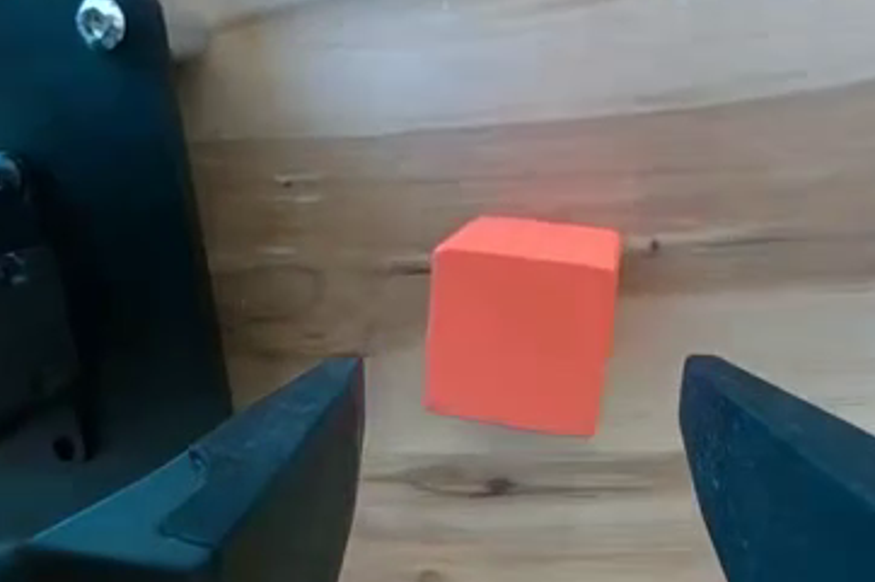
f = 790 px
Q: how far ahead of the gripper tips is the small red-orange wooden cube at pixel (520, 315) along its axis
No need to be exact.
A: 2 centimeters
